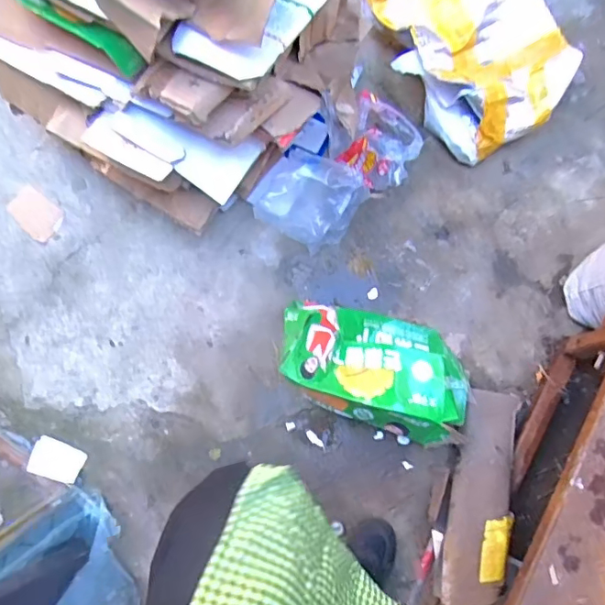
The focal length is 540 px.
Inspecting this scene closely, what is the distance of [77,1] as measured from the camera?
0.923 meters

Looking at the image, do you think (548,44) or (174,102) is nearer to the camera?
(174,102)

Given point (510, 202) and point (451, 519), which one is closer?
point (451, 519)

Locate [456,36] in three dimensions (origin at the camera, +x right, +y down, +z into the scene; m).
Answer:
(0.364, -0.628, 1.266)

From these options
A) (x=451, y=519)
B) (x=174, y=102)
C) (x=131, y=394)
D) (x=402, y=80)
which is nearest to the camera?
(x=174, y=102)

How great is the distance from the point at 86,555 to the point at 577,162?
4.799 ft

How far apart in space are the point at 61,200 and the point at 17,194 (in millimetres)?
110

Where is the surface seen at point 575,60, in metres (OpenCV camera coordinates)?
(0.655, -0.580, 1.289)

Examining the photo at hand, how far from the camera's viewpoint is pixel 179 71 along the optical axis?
0.918 m

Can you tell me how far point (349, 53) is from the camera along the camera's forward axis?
112.8cm

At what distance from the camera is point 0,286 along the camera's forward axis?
1276 mm

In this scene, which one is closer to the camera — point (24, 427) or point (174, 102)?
point (174, 102)

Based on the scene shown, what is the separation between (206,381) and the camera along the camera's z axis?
1.232 meters

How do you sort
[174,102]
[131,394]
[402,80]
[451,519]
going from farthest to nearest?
[402,80] > [131,394] > [451,519] > [174,102]

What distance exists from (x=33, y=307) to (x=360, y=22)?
3.227ft

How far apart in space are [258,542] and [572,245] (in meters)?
1.145

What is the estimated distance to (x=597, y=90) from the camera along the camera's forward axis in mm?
1443

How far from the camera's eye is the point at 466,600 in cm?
102.6

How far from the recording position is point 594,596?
84.3cm

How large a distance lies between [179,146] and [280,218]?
0.304 m

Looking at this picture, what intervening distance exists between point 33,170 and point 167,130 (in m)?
0.500

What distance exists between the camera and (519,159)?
134.8cm

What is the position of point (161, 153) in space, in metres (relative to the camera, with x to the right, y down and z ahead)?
(-0.278, -0.294, 1.059)
